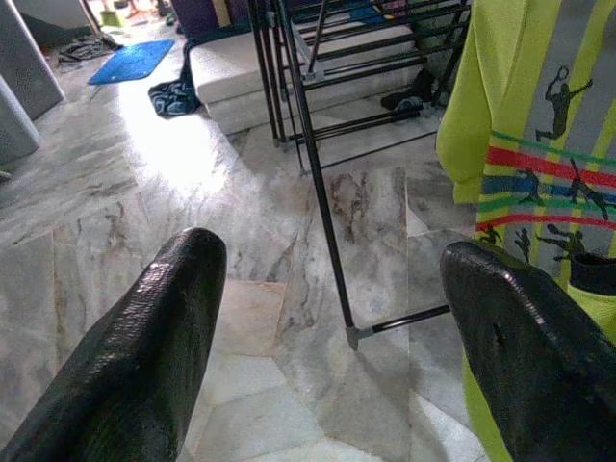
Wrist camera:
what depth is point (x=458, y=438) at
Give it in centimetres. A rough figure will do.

Looks like 67 cm.

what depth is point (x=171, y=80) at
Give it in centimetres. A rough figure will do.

Looks like 174 cm.

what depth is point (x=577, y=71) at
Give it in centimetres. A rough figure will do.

Looks like 24 cm.

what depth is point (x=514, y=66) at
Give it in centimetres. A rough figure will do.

Looks like 27 cm.

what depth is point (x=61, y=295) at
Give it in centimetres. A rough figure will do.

Looks like 99 cm.

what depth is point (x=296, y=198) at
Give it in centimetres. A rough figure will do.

Looks like 112 cm.

